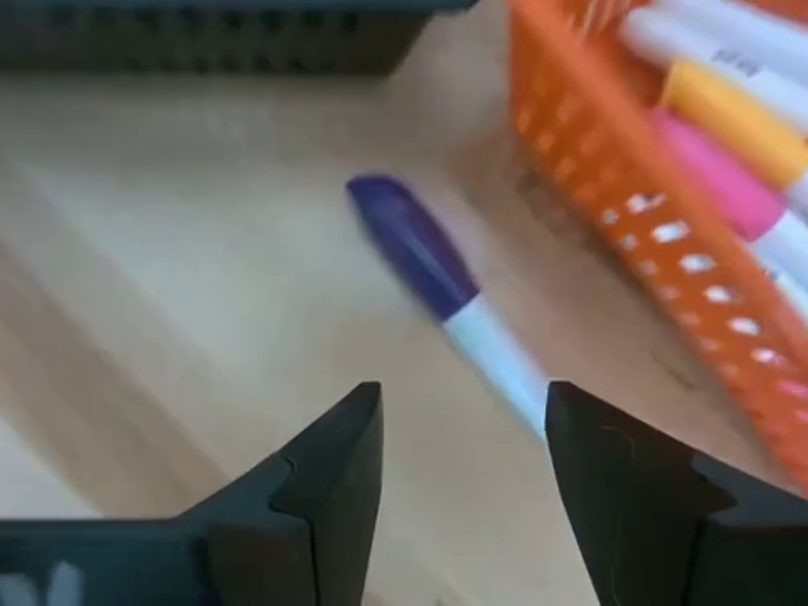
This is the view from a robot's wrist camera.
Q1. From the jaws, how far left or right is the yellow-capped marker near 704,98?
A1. right 5.5 centimeters

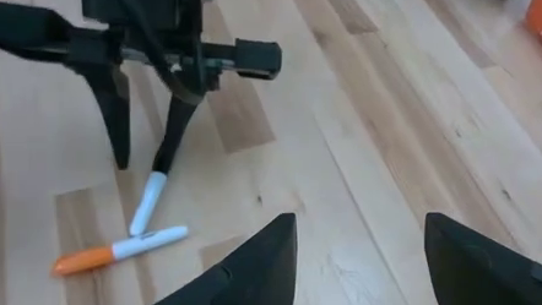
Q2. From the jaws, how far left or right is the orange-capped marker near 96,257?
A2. left 16.3 centimeters

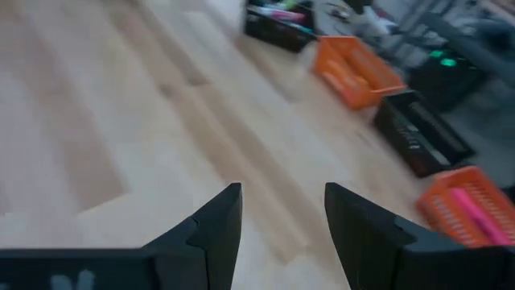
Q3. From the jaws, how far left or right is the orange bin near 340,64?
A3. right 13.3 centimeters

